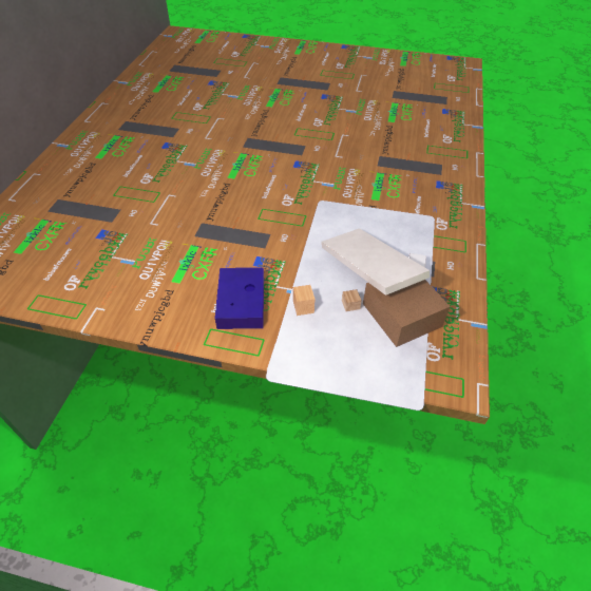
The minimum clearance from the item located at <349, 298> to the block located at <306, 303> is 5.5 cm.
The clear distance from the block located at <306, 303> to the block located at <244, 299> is 5.3 cm.
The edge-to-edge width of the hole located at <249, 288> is 1.9 cm.
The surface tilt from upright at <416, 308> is 90°.
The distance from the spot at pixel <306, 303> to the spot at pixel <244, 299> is 10.8 cm.
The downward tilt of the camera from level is 49°.
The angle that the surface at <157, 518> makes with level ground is 0°.
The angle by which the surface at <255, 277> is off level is 0°.
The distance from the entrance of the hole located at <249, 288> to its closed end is 0.6 cm.
